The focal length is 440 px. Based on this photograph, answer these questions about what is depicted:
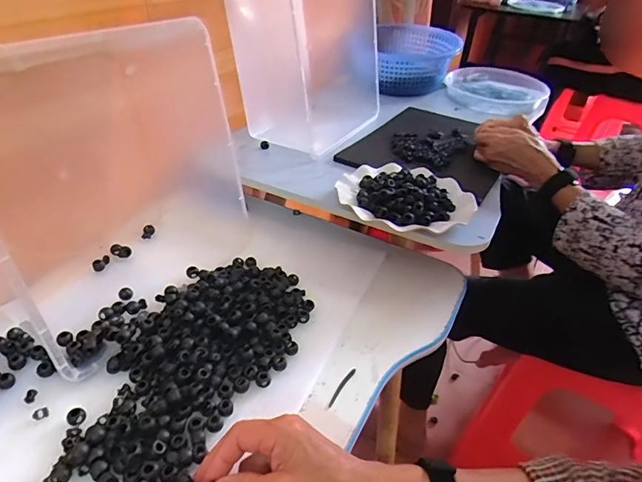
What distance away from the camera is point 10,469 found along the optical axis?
0.369 m

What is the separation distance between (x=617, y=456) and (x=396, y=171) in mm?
1024

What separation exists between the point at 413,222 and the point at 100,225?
41.4 cm

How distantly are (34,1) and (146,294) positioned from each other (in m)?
0.349

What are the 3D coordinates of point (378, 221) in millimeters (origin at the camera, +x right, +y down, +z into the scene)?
(73, -25, 561)

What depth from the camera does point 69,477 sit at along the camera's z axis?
36.4 centimetres

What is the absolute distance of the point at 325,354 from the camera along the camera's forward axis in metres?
0.494

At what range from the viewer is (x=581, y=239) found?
2.069 ft

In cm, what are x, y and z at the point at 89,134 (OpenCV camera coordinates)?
(-29.8, -13.7, 56.7)

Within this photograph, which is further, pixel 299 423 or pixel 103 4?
pixel 103 4

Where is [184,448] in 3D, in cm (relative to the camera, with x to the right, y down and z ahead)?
(-11.9, 18.0, 38.4)

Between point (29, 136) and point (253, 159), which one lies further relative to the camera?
point (253, 159)

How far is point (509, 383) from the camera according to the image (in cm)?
83.6

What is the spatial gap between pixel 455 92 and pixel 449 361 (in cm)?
73.9

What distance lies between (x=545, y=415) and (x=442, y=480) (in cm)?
98.9

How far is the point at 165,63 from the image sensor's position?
543 millimetres

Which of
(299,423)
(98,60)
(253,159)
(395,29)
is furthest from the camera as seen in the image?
(395,29)

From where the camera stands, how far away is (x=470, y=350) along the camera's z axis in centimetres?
126.1

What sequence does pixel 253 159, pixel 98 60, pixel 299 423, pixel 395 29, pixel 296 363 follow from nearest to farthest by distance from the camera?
pixel 299 423 < pixel 296 363 < pixel 98 60 < pixel 253 159 < pixel 395 29

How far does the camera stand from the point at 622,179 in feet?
2.643

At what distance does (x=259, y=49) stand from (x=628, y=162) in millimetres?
673

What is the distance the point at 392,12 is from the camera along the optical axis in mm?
1212

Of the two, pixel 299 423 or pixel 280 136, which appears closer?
pixel 299 423
